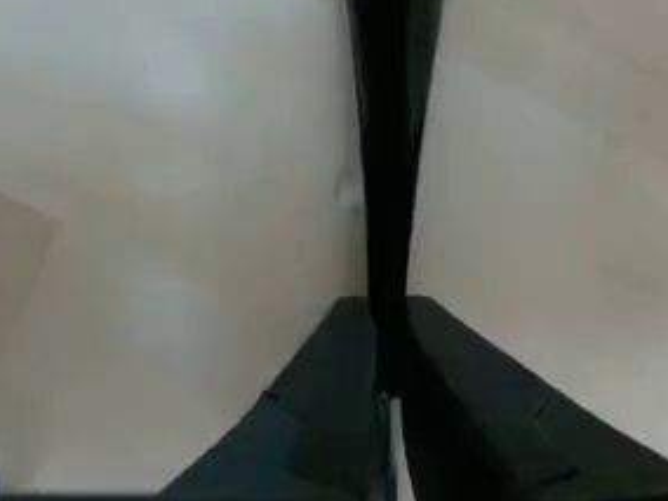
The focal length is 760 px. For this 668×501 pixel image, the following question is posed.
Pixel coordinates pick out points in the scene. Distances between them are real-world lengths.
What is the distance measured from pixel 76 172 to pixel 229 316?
30 millimetres

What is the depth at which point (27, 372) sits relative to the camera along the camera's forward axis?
11.5 cm

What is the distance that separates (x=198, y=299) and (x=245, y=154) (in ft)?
0.075

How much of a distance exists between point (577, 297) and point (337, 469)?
6.2 cm

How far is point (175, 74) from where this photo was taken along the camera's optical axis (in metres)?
0.102

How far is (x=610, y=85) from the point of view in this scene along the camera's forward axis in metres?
0.104

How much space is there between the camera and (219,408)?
11.8 cm

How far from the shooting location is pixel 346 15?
10.0 cm

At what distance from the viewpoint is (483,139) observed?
0.347 feet

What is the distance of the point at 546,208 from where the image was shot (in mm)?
109

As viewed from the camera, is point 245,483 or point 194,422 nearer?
point 245,483

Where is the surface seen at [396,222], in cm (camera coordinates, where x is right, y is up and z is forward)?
(0.9, 0.4, 10.7)

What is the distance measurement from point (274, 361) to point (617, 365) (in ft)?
0.170

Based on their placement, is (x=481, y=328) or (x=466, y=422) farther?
(x=481, y=328)

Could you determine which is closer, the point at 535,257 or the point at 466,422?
the point at 466,422

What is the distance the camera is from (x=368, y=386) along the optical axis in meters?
0.079

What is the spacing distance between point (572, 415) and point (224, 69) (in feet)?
0.205

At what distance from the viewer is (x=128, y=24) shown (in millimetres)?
100

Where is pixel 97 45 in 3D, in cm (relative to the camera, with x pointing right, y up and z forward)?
(-3.2, 2.8, 10.1)

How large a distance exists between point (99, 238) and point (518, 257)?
60mm

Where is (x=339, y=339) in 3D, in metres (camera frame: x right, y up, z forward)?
(0.001, -0.010, 0.090)
